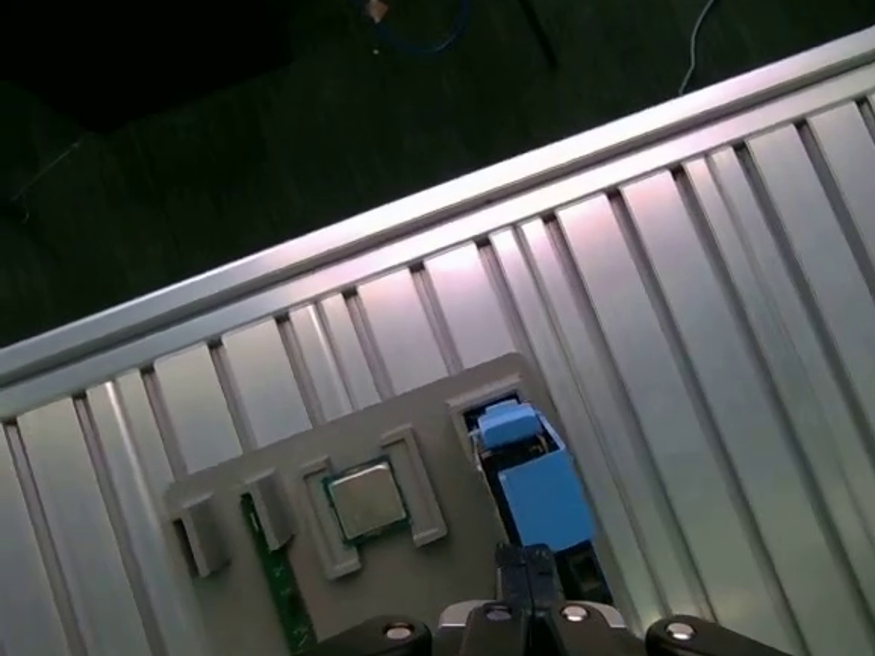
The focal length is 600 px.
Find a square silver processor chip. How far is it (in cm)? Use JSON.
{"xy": [365, 496], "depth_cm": 30.1}
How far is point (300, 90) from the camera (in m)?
1.163
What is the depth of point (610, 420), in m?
0.326
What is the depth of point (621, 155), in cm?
34.7
